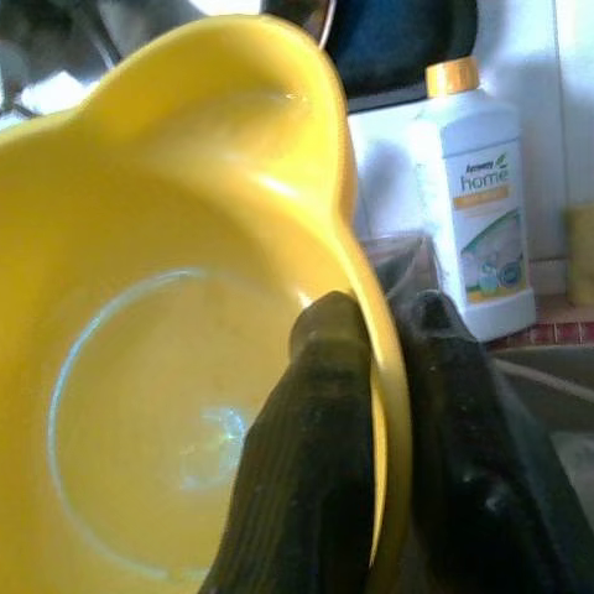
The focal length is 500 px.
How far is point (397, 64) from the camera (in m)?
0.42
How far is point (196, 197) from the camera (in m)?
0.13
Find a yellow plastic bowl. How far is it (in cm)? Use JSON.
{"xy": [72, 463], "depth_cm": 13.4}
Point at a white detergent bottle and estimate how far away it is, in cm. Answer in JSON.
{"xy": [465, 130], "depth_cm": 37.3}
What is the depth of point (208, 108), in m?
0.12
